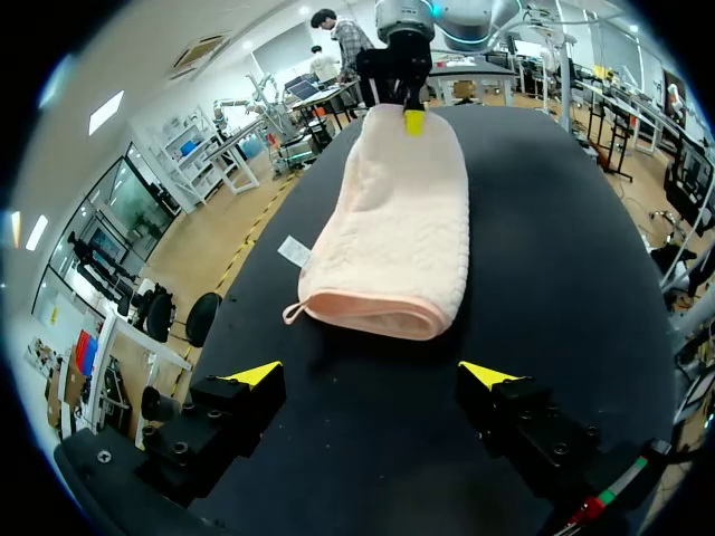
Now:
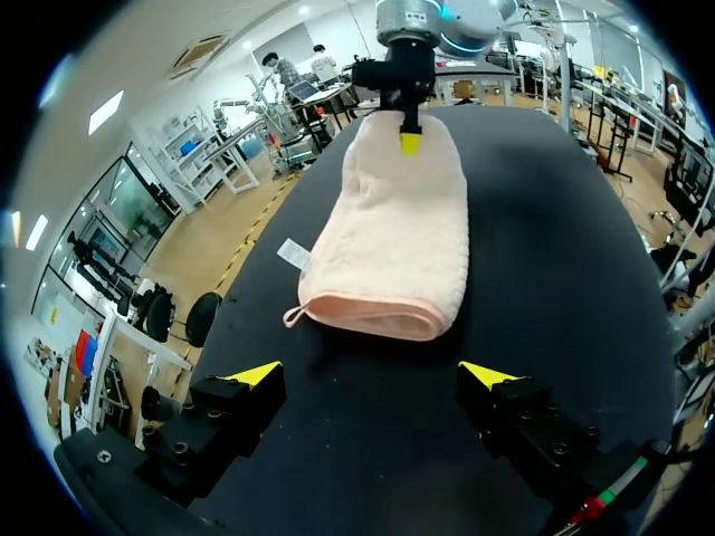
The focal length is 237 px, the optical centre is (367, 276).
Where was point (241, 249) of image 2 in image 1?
[242, 249]
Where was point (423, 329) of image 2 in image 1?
[423, 328]
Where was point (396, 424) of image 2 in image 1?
[396, 424]
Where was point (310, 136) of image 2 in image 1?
[310, 136]
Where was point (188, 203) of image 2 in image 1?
[188, 203]
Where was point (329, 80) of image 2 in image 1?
[328, 81]
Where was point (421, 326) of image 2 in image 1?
[421, 325]
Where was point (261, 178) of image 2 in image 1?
[262, 178]
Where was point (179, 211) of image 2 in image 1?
[179, 211]
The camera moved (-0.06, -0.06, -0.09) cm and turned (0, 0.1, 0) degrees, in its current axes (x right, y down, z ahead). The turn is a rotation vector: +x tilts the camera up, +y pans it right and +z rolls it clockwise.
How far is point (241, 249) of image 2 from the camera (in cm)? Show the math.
Same point in image 1: (242, 249)
Lens distortion: too large to triangulate
Depth by eye: about 186.9 cm
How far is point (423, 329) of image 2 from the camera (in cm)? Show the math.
Same point in image 1: (423, 328)
Lens distortion: small
Corrected for the turn = (423, 328) rotated by (0, -0.1, 0) degrees = (423, 328)
Parallax in y = 328 - 329 = -1 px, too small to triangulate
Depth by eye: about 20.6 cm
